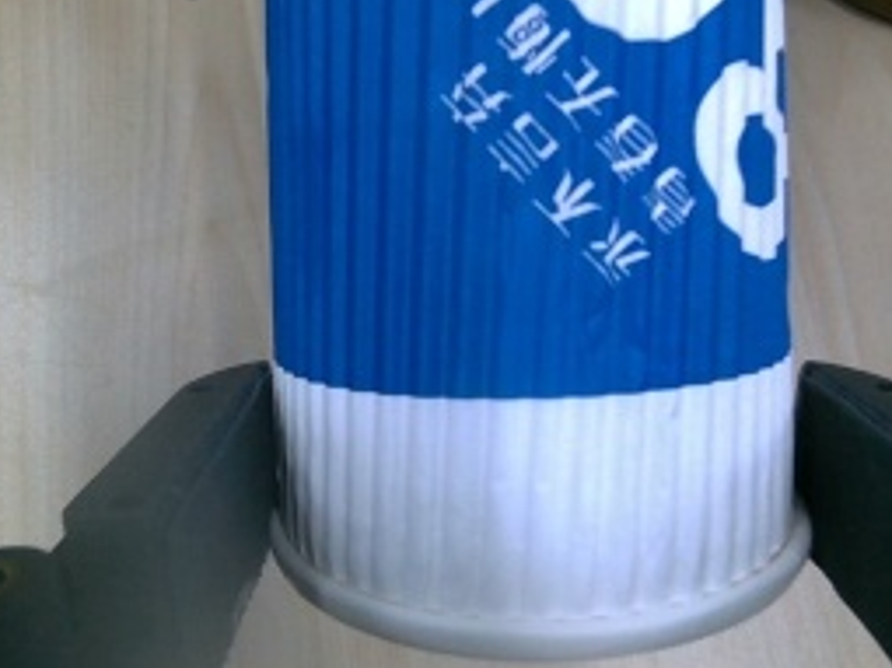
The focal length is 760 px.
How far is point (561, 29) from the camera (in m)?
0.064
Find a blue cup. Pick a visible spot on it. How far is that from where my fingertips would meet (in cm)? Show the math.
Where the fingertips would meet: at (524, 407), depth ≈ 11.2 cm
Blue cup: at (529, 260), depth ≈ 6.8 cm
Ahead = object depth − fingertip depth = 6.8 − 11.2 = -4.4 cm
Right of the fingertips ≈ -0.3 cm
Down from the fingertips ≈ -1.6 cm
Total distance = √(ahead² + right² + down²) = √((-4.4)² + (-0.3)² + (-1.6)²) = 4.7 cm
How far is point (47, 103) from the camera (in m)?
0.201
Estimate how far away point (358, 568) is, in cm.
7.7
